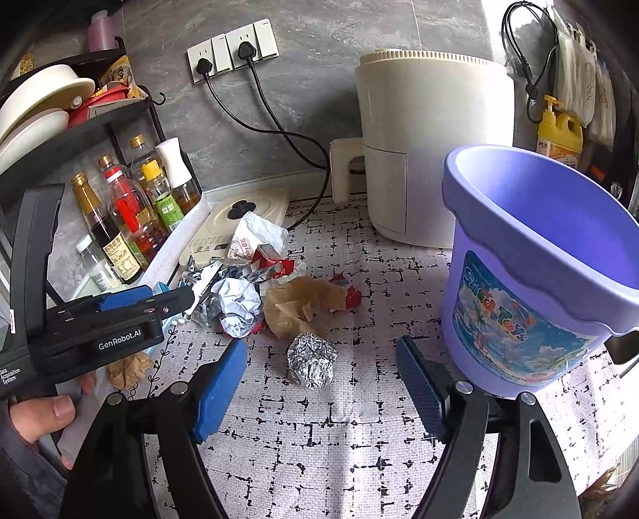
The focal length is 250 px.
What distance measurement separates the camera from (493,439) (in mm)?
132

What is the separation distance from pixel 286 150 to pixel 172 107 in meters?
0.282

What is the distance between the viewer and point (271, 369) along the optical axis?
0.230 metres

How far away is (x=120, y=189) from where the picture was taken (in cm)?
30.4

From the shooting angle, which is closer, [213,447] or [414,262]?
[213,447]

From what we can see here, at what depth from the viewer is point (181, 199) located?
0.438m

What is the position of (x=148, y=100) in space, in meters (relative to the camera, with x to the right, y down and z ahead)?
(-0.353, -0.360, 0.317)

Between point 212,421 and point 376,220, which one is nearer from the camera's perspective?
point 212,421

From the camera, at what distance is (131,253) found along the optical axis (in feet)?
1.249

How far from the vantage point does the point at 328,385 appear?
0.206 meters

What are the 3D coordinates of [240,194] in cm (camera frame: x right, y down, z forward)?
(-17.3, -17.4, 50.1)

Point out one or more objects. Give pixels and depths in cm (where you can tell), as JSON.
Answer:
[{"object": "yellow detergent bottle", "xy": [559, 132]}, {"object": "purple bucket", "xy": [539, 256]}, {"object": "black rack", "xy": [86, 132]}, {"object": "foil ball", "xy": [312, 359], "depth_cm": 19.6}]

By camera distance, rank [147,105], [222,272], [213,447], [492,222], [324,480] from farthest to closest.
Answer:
[147,105]
[222,272]
[213,447]
[324,480]
[492,222]

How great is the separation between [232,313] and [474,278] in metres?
0.219

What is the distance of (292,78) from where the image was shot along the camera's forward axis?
0.339 meters

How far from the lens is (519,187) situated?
0.561ft

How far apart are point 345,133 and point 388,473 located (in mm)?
505

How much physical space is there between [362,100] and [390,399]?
316 millimetres
